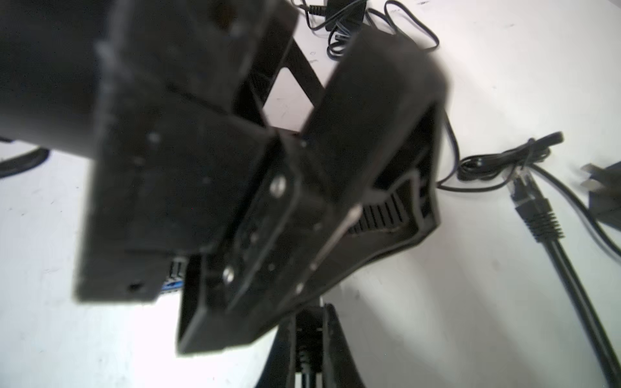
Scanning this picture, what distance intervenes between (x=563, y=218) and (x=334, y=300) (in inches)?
5.98

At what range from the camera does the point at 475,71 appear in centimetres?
19.1

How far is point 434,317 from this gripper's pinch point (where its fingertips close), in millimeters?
68

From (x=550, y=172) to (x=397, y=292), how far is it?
13.8 cm

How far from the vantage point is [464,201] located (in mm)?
139

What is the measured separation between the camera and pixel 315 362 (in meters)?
0.09

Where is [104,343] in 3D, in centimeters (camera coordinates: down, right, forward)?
(6.8, -9.7, 10.3)

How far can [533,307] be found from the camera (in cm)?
11.4

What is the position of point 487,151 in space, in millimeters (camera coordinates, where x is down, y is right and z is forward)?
(-26, 127, 155)

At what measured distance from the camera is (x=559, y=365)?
0.342 feet

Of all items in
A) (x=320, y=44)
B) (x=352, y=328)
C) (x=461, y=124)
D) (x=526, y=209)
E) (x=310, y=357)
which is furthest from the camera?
(x=320, y=44)

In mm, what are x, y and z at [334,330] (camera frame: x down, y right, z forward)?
(46, 9, 77)

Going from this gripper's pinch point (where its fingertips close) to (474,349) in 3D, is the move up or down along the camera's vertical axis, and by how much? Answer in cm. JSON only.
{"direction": "down", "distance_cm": 2.2}

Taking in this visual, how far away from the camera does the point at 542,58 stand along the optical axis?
0.660ft

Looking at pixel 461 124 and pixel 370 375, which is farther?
pixel 461 124

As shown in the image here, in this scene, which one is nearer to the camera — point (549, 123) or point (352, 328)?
point (352, 328)

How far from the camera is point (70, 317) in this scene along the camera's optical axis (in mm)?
107

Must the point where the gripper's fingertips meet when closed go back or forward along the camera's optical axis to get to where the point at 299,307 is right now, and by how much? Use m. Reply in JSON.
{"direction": "back", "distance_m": 0.037}

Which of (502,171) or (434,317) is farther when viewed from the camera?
(502,171)

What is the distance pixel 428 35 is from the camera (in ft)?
0.69

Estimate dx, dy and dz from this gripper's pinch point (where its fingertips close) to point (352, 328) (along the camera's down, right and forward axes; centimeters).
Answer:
(1.3, 2.3, 1.4)

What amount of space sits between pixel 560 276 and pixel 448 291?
0.07m

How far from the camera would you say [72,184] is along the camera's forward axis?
0.14 m

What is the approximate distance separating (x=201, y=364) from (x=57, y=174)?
0.14 m

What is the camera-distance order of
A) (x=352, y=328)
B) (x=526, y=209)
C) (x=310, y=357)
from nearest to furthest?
(x=310, y=357)
(x=352, y=328)
(x=526, y=209)

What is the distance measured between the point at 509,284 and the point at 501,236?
0.03m

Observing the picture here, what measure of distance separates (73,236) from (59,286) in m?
0.03
